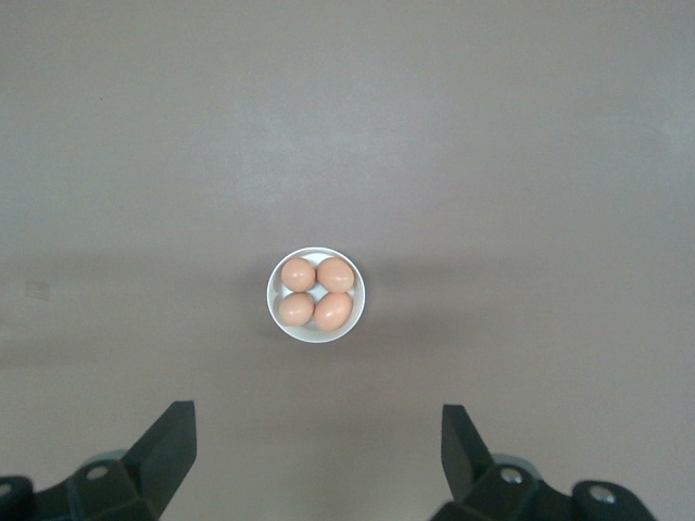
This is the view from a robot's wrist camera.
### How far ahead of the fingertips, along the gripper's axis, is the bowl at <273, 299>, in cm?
35.8 cm more.

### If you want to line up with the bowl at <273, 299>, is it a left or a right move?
For the bowl at <273, 299>, it's left.

